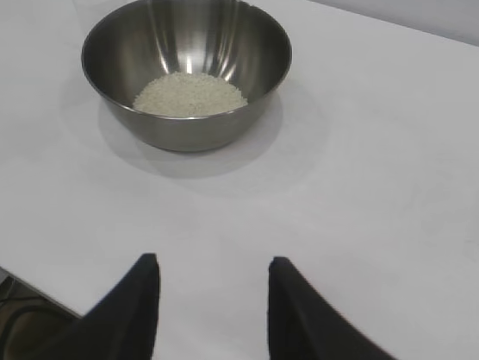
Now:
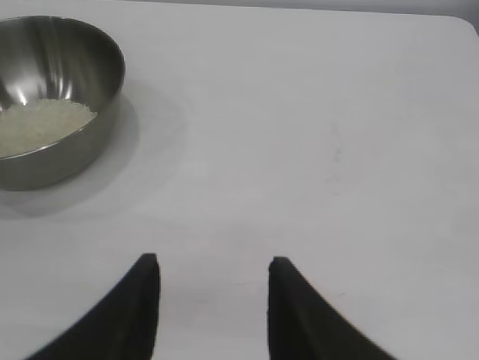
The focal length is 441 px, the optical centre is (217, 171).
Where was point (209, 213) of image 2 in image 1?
[323, 231]
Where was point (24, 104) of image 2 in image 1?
[187, 73]
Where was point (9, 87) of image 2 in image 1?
[180, 54]
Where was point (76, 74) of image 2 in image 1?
[241, 59]
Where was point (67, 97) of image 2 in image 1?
[227, 78]
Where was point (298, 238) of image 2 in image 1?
[409, 291]
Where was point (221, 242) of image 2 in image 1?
[327, 263]
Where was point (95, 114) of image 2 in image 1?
[245, 100]
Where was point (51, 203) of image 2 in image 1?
[182, 169]
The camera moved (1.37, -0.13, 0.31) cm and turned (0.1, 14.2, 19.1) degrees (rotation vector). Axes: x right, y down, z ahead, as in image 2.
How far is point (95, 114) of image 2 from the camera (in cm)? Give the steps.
Same point in image 1: (245, 100)
Lens distortion: small
Corrected for the turn = (245, 100) rotated by (-0.1, -14.2, -19.1) degrees = (111, 112)
Disparity in x = 111 - 95 = 16 px
Pixels from centre = 111 - 217 = -106 px
Depth = (focal length · move right - pixels from centre · move ahead) / disparity = (441 · 1.37 - (-106) · 0.31) / 16 = (604.17 - (-32.86)) / 16 = 637.03 / 16 = 39.8 cm
